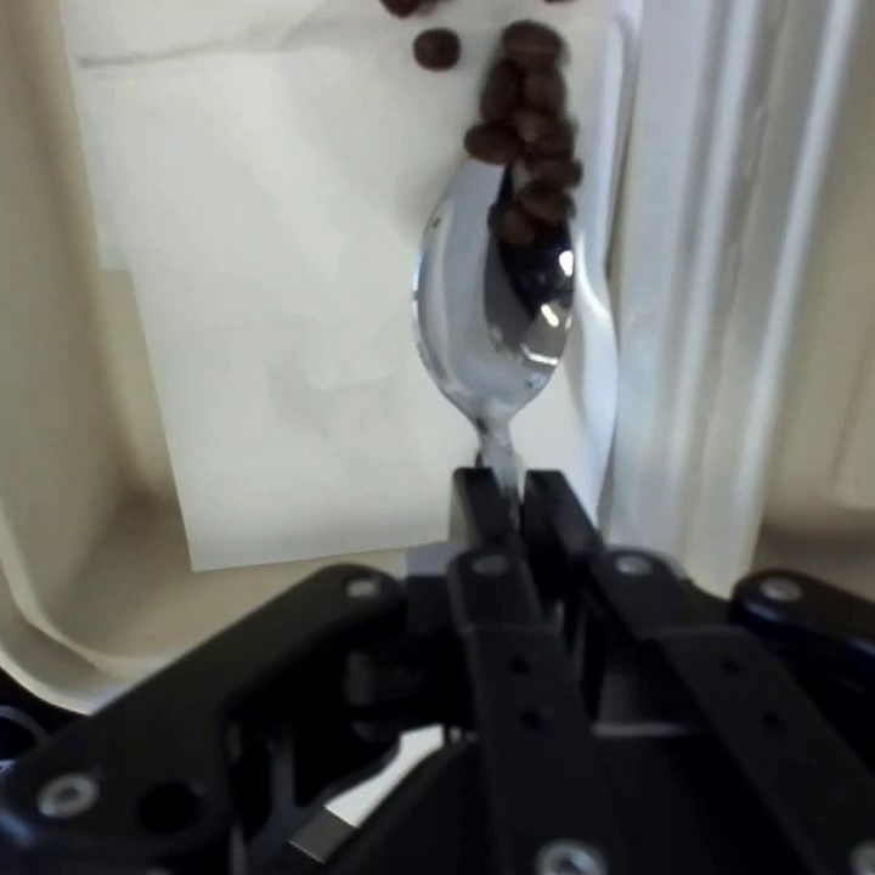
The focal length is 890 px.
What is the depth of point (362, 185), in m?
0.189
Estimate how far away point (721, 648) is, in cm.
10.1
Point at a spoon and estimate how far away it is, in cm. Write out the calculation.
Position in the image: (489, 310)
Edge pixels: (416, 309), (567, 334)
Apparent size = sqrt((567 - 416)^2 + (334 - 309)^2) = 153 px
True size: about 3.1 cm
Distance = focal length * true size / apparent size = 890 * 3.1 / 153 = 18.0 cm
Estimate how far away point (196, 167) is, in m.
0.192
